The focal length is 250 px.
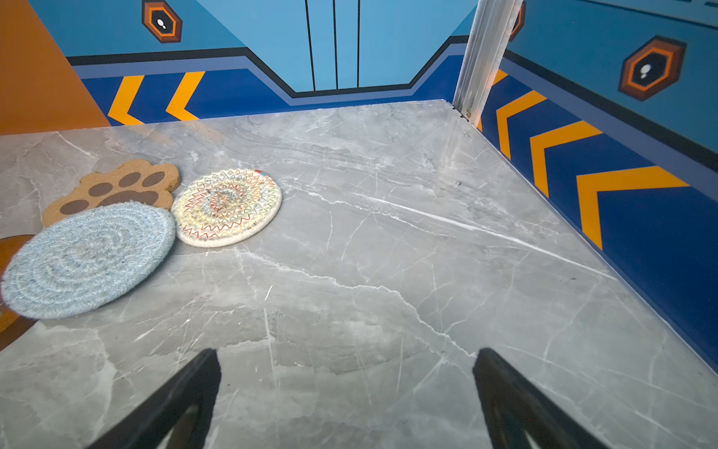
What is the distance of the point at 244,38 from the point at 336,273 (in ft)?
1.12

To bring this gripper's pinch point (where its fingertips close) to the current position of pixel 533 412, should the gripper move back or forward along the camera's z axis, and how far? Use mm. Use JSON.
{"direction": "back", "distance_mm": 29}

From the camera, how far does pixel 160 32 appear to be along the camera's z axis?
0.33 metres

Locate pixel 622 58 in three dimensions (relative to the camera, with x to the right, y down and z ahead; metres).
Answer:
(0.261, -0.143, 0.241)

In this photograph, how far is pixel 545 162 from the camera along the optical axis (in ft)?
1.09

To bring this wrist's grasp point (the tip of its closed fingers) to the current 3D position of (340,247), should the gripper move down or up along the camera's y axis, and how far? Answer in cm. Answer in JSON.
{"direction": "up", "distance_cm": 2.6}

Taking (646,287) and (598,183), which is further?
(598,183)

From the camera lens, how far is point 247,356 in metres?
0.17

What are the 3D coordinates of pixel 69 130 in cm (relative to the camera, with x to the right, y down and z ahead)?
(-40.4, -11.8, 36.2)

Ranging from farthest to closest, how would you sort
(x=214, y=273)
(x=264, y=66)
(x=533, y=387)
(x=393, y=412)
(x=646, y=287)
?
(x=264, y=66)
(x=646, y=287)
(x=214, y=273)
(x=393, y=412)
(x=533, y=387)

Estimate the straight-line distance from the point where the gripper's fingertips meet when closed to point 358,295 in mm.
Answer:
98

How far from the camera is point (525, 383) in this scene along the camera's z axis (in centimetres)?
7.3

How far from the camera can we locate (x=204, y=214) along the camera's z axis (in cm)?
24.5

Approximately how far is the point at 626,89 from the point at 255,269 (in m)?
0.38

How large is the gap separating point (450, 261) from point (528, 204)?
119 millimetres

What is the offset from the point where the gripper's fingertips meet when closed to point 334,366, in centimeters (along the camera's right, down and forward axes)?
(-0.9, 3.9, 6.8)

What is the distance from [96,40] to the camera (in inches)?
12.87

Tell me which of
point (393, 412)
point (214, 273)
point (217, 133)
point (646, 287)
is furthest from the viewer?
point (217, 133)

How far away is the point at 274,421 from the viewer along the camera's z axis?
0.14 metres

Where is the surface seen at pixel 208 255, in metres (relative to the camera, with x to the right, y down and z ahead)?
(-0.121, 0.031, 0.215)

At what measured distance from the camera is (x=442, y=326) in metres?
0.18

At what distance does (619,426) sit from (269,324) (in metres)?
0.22

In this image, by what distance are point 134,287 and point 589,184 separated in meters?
0.46

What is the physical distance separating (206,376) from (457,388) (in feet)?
0.46

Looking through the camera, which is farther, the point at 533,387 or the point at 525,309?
the point at 525,309

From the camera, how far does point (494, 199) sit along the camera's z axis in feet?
0.87

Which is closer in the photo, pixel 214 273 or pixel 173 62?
pixel 214 273
